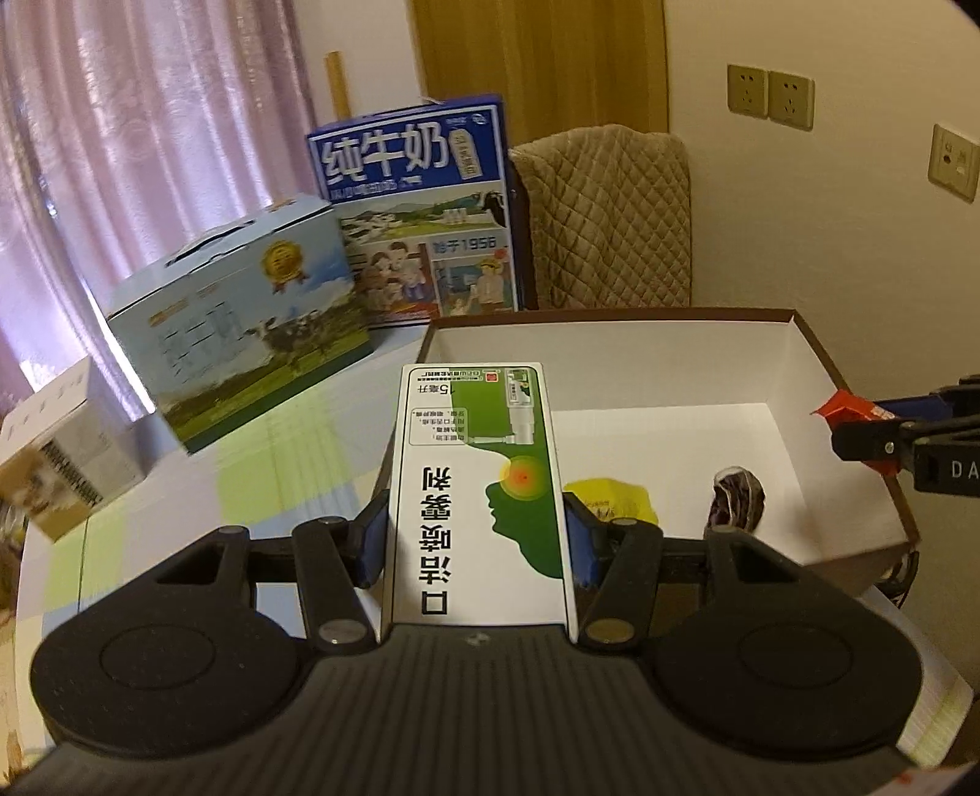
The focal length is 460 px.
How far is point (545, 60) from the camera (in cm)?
55.6
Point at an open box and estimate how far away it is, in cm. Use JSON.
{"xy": [611, 343], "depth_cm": 39.3}
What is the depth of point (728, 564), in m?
0.07
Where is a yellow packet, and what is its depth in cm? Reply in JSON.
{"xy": [611, 499], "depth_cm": 34.1}
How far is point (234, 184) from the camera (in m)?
1.10
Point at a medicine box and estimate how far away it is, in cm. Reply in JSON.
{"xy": [479, 489], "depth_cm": 12.5}
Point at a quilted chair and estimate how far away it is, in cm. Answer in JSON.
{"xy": [606, 214], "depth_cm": 69.5}
